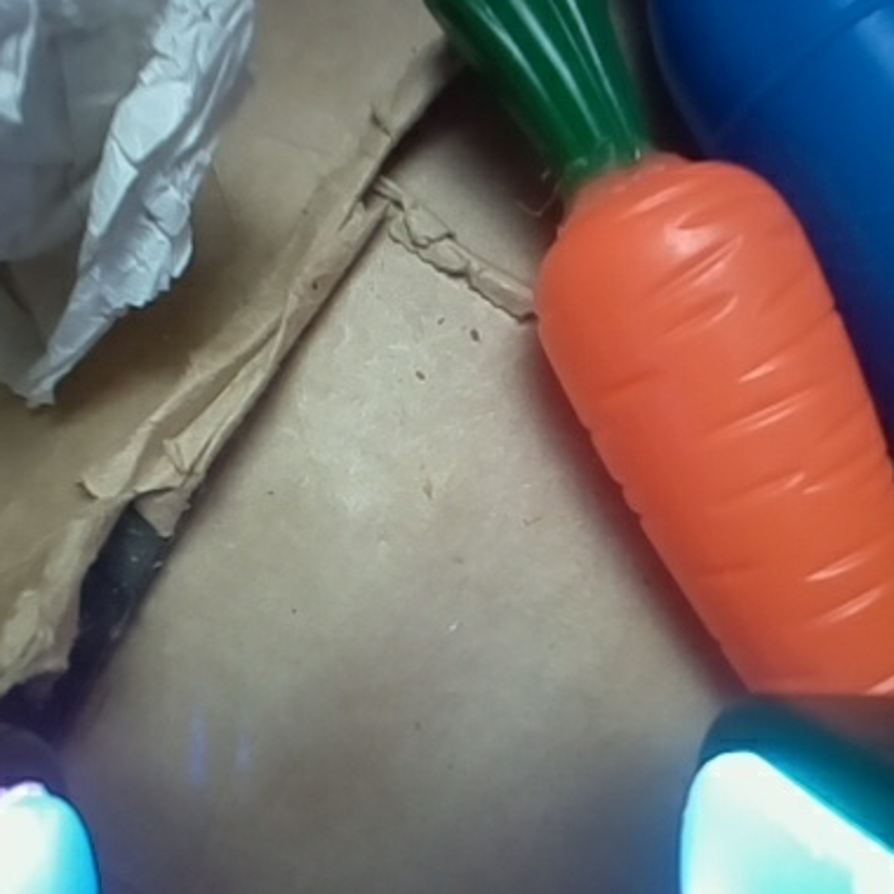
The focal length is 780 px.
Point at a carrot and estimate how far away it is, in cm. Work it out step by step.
Pixel: (692, 335)
Endpoints: (555, 371), (818, 267)
Size in pixels = √((818 - 555)² + (371 - 267)²) = 283 px
True size ≈ 2.8 cm
Depth = focal length × true size / size in pixels = 780 × 2.8 / 283 = 7.7 cm
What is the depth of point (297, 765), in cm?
9.6
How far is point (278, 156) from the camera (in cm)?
10.2
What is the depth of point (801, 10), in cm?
7.6
